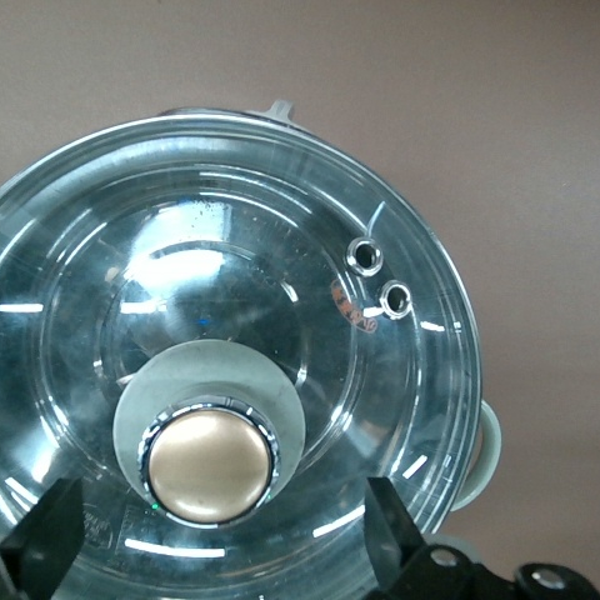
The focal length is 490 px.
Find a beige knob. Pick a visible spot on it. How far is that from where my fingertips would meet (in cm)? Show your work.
Where the fingertips would meet: pixel (224, 488), depth ≈ 16.4 cm
Beige knob: pixel (210, 466), depth ≈ 15.1 cm
Ahead = object depth − fingertip depth = 15.1 − 16.4 = -1.3 cm
Right of the fingertips ≈ -0.4 cm
Down from the fingertips ≈ -1.2 cm
Total distance = √(ahead² + right² + down²) = √((-1.3)² + (-0.4)² + (-1.2)²) = 1.8 cm
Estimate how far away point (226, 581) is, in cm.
24.9
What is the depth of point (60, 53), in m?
0.308
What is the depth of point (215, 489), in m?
0.152
